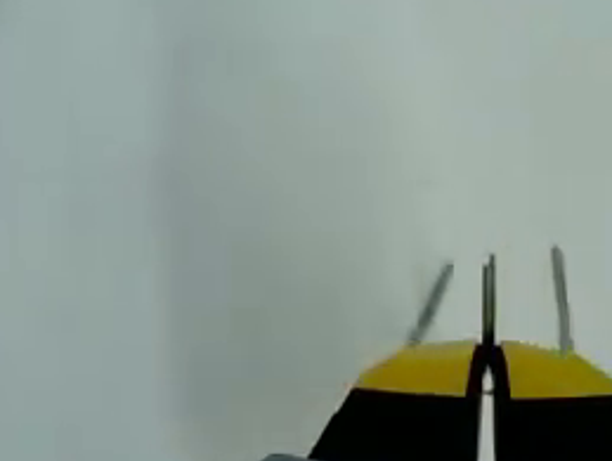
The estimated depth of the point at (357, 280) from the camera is 19.9 centimeters.
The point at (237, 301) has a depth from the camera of 20.0 centimeters.
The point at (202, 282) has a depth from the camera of 20.2 centimeters.
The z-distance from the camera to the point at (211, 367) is 19.8 centimeters.
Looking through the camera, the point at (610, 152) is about 19.9 centimeters away.
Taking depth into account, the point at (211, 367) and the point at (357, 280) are 7.1 centimeters apart.
